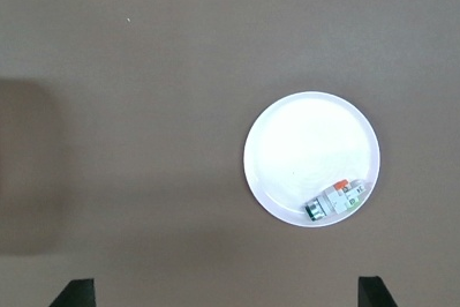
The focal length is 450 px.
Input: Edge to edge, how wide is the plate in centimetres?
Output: Roughly 18.4 centimetres.
